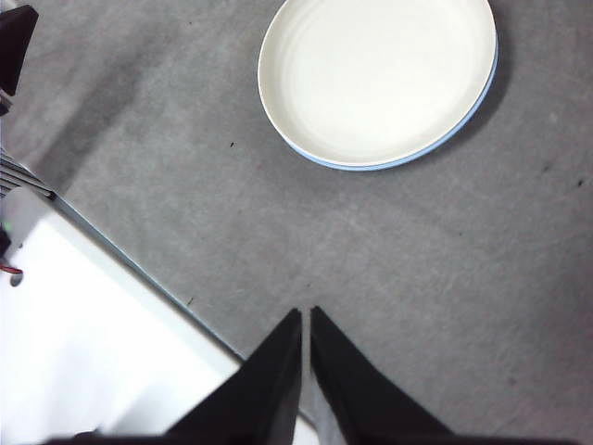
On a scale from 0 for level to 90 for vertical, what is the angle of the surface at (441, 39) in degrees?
~9°
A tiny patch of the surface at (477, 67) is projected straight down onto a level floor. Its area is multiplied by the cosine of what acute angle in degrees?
~47°
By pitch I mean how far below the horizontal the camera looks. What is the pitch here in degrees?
~63°
